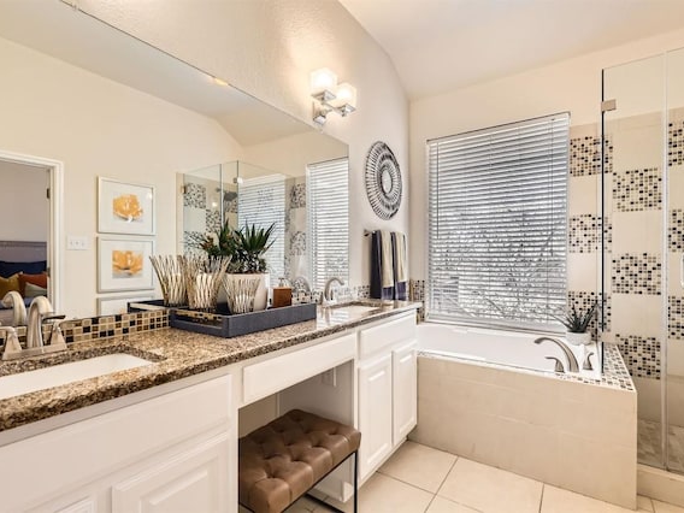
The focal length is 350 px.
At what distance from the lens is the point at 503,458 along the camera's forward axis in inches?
79.1

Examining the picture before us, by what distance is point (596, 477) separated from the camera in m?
1.77

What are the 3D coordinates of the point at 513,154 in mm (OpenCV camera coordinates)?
(1393, -826, 2854)

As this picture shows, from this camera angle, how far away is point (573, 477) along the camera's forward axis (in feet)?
5.98

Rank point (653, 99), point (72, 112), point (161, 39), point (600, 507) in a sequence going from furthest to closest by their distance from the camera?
point (653, 99) → point (600, 507) → point (161, 39) → point (72, 112)

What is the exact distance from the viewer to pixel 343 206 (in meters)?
2.45

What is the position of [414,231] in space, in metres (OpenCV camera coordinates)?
(0.68, -0.23, 3.30)

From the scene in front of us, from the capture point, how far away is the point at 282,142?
6.39ft

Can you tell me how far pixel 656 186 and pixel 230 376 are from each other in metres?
2.86

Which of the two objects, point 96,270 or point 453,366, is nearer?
point 96,270

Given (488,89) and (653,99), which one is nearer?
(653,99)

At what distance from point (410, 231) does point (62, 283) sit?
2.70m

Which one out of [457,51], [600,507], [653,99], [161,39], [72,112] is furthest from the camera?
[457,51]

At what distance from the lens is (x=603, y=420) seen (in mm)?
1759

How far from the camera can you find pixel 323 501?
5.61 ft

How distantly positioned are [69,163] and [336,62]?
5.90 ft

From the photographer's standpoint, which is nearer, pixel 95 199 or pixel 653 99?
pixel 95 199

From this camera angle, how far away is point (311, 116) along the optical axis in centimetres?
214

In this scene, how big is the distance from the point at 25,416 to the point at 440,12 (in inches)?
118

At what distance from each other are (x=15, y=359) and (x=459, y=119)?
322 centimetres

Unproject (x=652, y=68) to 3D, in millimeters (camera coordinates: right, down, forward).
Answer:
(1976, -1201, 2240)

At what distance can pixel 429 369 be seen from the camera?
2238 millimetres

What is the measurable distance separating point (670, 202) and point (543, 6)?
153cm
